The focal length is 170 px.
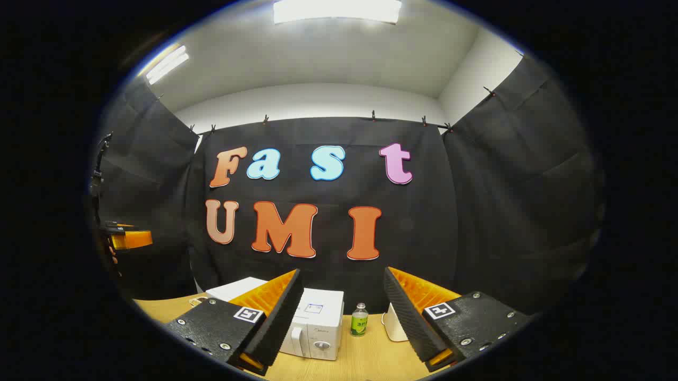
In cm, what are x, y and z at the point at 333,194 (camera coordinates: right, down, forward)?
(-2.6, 2.4, 84.2)

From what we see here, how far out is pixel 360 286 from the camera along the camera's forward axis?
2.298 feet

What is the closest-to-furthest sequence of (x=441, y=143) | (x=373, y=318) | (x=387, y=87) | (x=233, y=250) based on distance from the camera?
(x=373, y=318)
(x=233, y=250)
(x=441, y=143)
(x=387, y=87)

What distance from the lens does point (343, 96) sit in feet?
5.607

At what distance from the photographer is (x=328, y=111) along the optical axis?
5.326ft

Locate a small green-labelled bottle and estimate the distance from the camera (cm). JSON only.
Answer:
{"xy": [359, 320], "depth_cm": 42.6}

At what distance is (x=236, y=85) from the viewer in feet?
5.249

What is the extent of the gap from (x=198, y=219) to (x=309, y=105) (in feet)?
5.390

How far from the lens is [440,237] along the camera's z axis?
0.751m

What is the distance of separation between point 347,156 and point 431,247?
72.3 centimetres

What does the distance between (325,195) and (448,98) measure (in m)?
2.130

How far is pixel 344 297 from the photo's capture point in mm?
683

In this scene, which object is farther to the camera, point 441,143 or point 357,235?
point 441,143

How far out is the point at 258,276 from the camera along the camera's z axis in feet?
2.389

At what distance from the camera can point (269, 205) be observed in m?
0.835

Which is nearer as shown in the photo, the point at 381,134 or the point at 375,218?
the point at 375,218

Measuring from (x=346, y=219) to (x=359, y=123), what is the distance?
0.709 m

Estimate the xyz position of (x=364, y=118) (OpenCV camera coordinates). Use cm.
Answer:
(17.3, -55.8, 105.3)
